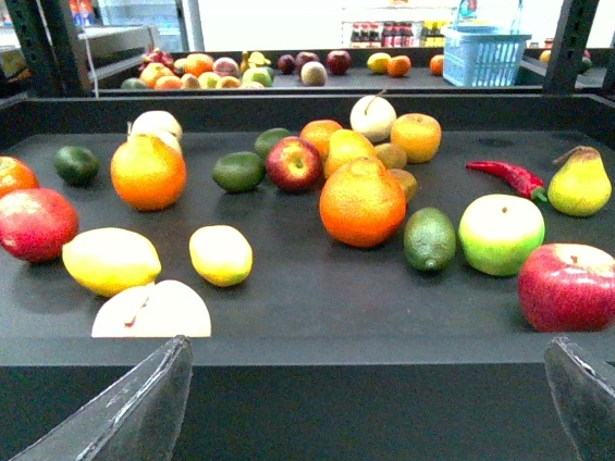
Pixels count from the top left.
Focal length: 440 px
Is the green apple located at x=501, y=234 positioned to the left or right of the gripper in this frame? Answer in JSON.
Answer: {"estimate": "right"}
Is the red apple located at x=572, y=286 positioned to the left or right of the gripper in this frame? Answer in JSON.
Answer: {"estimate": "right"}
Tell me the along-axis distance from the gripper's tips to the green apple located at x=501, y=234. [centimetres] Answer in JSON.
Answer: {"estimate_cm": 31.3}
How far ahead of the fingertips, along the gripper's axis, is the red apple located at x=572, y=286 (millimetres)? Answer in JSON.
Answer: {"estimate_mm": 200}
